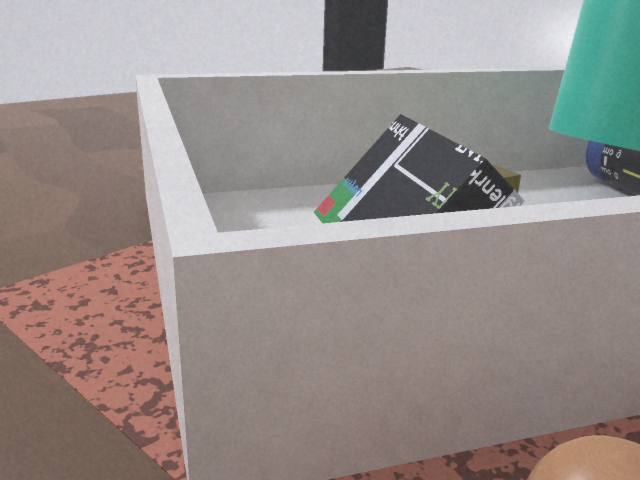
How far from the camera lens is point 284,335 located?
0.156 m

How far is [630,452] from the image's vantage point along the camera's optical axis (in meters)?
0.137

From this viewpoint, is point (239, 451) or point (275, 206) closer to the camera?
point (239, 451)

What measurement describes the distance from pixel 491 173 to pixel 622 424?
95mm

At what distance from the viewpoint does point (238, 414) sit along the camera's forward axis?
162 mm

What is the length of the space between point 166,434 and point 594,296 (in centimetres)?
13.6

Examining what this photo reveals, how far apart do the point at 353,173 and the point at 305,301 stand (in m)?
0.142

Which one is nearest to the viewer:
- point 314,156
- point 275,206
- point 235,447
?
point 235,447

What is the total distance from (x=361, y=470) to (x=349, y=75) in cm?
27.1

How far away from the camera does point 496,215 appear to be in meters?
0.169

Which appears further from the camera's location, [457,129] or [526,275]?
[457,129]

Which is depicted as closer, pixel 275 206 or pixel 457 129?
pixel 275 206

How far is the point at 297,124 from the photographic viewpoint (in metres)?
0.395

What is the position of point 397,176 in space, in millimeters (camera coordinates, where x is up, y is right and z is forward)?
(26, 32, 258)

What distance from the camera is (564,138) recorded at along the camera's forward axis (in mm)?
459

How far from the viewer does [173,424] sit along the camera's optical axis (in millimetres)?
200

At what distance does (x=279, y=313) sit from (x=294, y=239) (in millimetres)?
19

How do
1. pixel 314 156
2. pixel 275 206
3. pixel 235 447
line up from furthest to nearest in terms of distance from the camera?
pixel 314 156 → pixel 275 206 → pixel 235 447

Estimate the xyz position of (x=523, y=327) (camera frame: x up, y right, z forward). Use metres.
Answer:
(-0.025, 0.058, 0.179)

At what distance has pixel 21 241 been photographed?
32.8 cm

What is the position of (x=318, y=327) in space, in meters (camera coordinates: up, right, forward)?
(-0.022, 0.000, 0.158)

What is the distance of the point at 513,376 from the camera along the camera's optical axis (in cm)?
18.6

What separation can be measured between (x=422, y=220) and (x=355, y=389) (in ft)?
0.162
